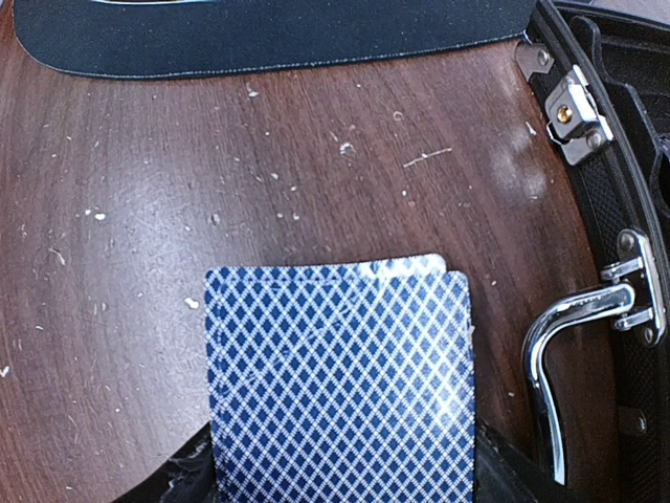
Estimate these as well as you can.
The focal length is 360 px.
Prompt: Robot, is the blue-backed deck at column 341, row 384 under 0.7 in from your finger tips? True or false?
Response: false

